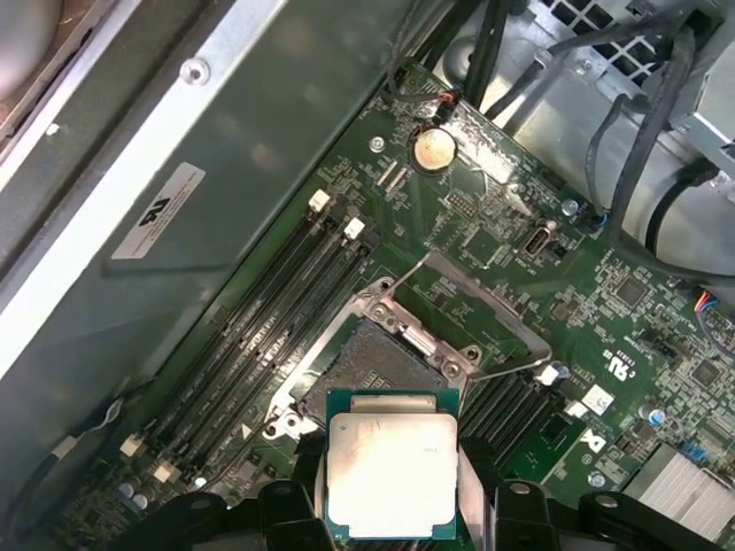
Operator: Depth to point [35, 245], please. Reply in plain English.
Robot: Approximately 7.9 cm.
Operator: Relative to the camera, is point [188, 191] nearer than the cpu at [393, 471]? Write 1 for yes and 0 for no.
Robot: 1
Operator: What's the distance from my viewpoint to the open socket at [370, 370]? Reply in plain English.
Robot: 22.9 cm from the camera.
